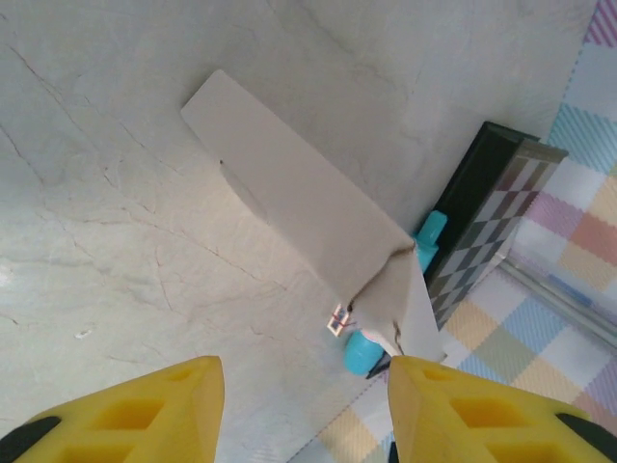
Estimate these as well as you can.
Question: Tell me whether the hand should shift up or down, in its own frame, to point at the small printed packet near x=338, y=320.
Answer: Down.

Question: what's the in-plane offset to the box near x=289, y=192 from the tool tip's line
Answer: Left 0.2 inches / up 0.9 inches.

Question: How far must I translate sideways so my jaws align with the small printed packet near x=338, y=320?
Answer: Right 1.6 inches.

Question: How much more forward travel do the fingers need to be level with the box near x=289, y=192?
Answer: About 2.7 inches.

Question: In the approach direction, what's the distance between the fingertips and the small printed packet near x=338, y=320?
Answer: About 10.6 inches.

